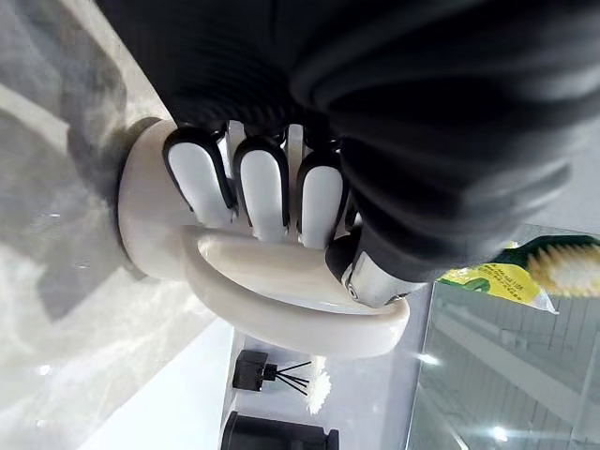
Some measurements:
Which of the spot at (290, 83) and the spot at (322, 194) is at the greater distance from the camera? Looks like the spot at (322, 194).
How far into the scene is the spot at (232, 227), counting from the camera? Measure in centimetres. I'd estimate 11.3 centimeters.
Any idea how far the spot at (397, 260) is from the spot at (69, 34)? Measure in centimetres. It comes to 9.8 centimeters.
